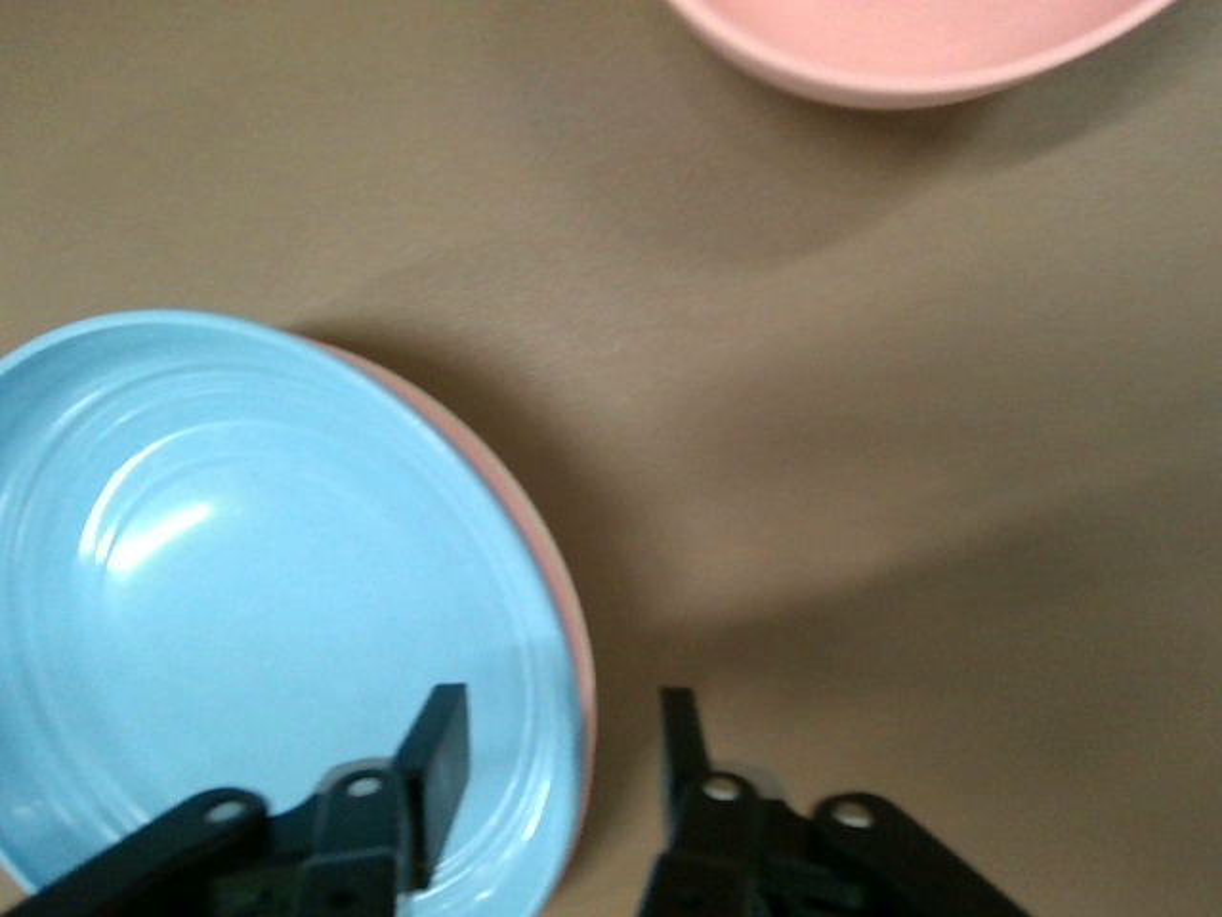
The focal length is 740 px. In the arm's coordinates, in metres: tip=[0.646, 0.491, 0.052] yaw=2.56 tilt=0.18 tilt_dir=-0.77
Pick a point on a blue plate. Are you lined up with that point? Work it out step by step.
Blue plate: at (249, 572)
Going straight down, the gripper lands at: (580, 706)
Offset right in the image ≈ -0.105 m
Offset up in the image ≈ 0.025 m
Image right, in the arm's axes = (cos(yaw), sin(yaw)) = (cos(2.56), sin(2.56)) = (-0.836, 0.549)
Image up, in the arm's axes = (-sin(yaw), cos(yaw)) = (-0.549, -0.836)
Move = offset right × image right + offset up × image up = -0.105 × (-0.836, 0.549) + 0.025 × (-0.549, -0.836) = (0.074, -0.079) m
Target = tip + move = (0.646, 0.491) + (0.074, -0.079) = (0.720, 0.412) m
Length of the move = √(0.074² + (-0.079)²) = 0.108 m
Lined up (within 0.02 m)? 0.108 ≥ 0.02, so no
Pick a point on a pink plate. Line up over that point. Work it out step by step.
Pink plate: at (571, 631)
Going straight down, the gripper lands at: (580, 706)
Offset right in the image ≈ -0.004 m
Offset up in the image ≈ 0.017 m
Image right, in the arm's axes = (cos(yaw), sin(yaw)) = (cos(2.56), sin(2.56)) = (-0.836, 0.549)
Image up, in the arm's axes = (-sin(yaw), cos(yaw)) = (-0.549, -0.836)
Move = offset right × image right + offset up × image up = -0.004 × (-0.836, 0.549) + 0.017 × (-0.549, -0.836) = (-0.006, -0.016) m
Target = tip + move = (0.646, 0.491) + (-0.006, -0.016) = (0.640, 0.475) m
Length of the move = √((-0.006)² + (-0.016)²) = 0.017 m
Lined up before moving (within 0.02 m)? 0.017 < 0.02, so yes
